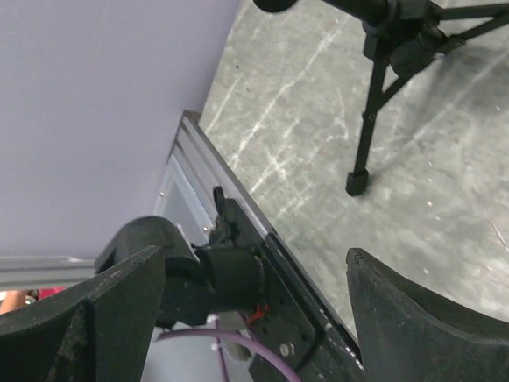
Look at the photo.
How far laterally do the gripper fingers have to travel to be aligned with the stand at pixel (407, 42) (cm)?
right: 8.0 cm

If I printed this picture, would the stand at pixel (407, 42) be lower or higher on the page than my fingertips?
higher

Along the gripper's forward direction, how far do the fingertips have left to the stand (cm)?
roughly 11.7 cm

